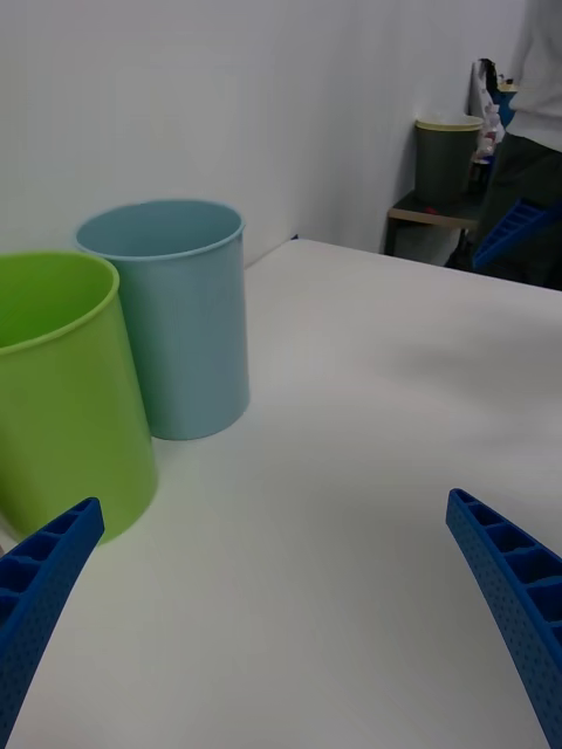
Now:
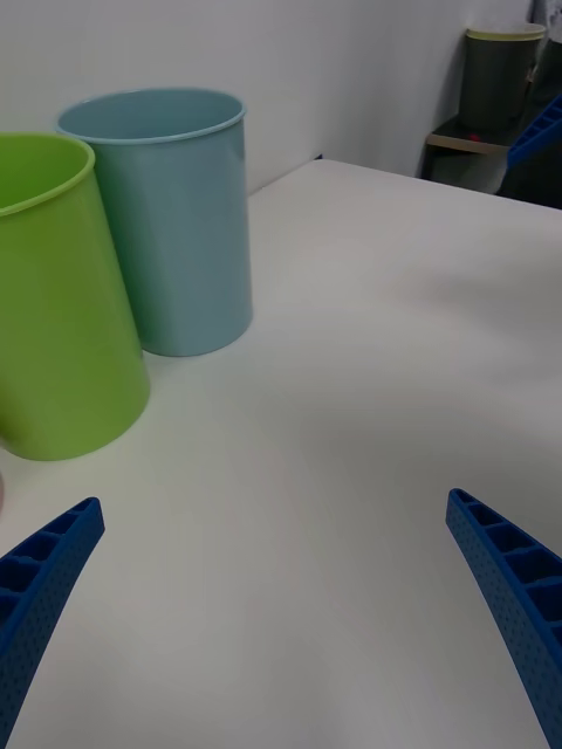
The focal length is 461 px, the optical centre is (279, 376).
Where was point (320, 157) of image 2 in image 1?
[296, 237]
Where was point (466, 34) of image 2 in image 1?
[416, 124]
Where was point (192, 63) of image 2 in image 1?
[183, 169]
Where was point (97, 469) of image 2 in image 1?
[115, 559]
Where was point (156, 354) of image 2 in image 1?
[162, 438]
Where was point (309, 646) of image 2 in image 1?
[339, 727]
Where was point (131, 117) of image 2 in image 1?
[136, 225]
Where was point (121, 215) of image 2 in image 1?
[135, 319]
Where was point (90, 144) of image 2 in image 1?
[112, 262]
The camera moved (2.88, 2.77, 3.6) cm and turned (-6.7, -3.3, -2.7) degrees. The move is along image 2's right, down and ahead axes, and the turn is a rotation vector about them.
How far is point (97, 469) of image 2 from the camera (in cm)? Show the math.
In image 1: (115, 559)
Lens distortion: small
With the camera's turn undone = (115, 559) rotated by (6.7, 3.3, 2.7) degrees = (143, 490)
Parallax in x = 143 − 97 = 46 px
Pixels from centre = 143 − 279 = -136 px
Depth = (focal length × move right − pixels from centre × move ahead) / parallax = (461 × 2.88 − (-136) × 3.6) / 46 = (1327.68 − (-489.6)) / 46 = 1817.28 / 46 = 39.5 cm
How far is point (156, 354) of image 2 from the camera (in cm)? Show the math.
In image 1: (162, 438)
Lens distortion: small
With the camera's turn undone = (162, 438) rotated by (6.7, 3.3, 2.7) degrees = (189, 378)
Parallax in x = 189 − 156 = 33 px
Pixels from centre = 189 − 279 = -90 px
Depth = (focal length × move right − pixels from centre × move ahead) / parallax = (461 × 2.88 − (-90) × 3.6) / 33 = (1327.68 − (-324)) / 33 = 1651.68 / 33 = 50.1 cm
